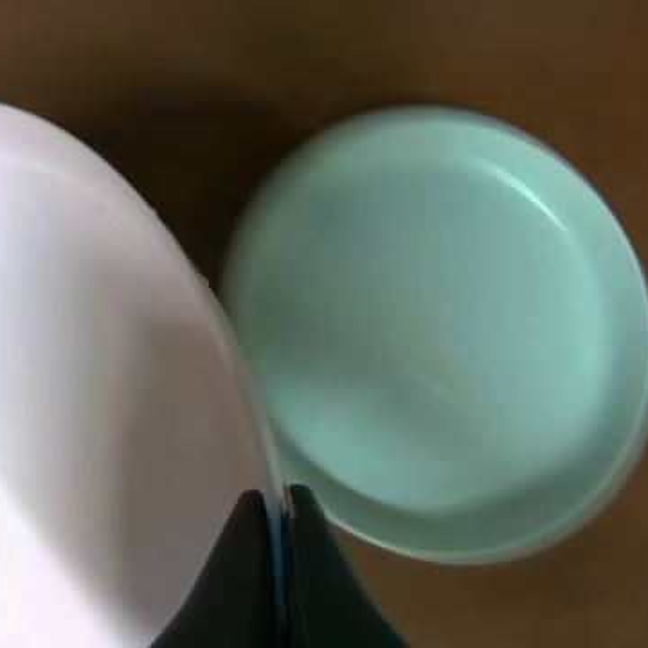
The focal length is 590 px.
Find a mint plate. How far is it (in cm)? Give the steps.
Pixel: (447, 324)
Edges: (371, 113), (530, 552)
Span in the image = √((530 − 371)² + (552 − 113)²) = 467 px
True span ≈ 19.6 cm
Distance from the camera = focal length × true span / span in the image = 590 × 19.6 / 467 = 24.8 cm
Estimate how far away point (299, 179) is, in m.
0.25
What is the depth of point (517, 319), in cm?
26.4
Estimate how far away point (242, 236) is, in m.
0.25
